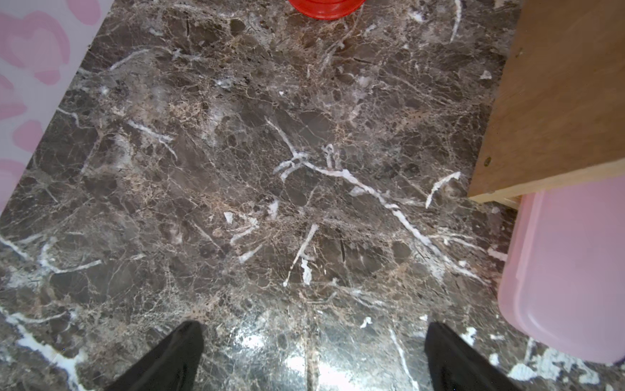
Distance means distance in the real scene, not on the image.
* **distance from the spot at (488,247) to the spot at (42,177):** 15.8 inches
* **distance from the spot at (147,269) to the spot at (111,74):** 7.2 inches
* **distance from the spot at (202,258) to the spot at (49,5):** 11.4 inches
